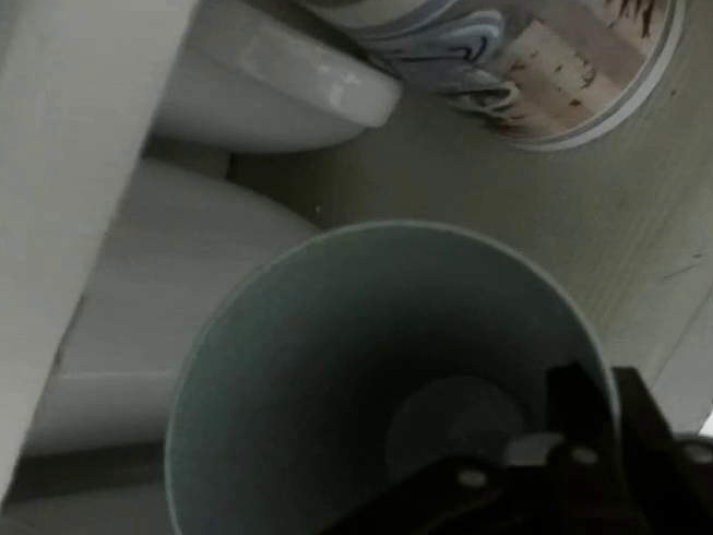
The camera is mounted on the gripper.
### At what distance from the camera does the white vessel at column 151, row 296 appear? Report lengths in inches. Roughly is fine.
9 inches

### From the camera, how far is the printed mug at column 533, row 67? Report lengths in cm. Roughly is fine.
22 centimetres

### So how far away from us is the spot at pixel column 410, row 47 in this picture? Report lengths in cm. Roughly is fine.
21 centimetres

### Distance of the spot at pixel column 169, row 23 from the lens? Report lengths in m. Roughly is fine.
0.10 metres

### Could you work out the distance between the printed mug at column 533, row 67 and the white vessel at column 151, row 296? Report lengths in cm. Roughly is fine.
13 centimetres

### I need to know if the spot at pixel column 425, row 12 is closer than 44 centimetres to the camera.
Yes

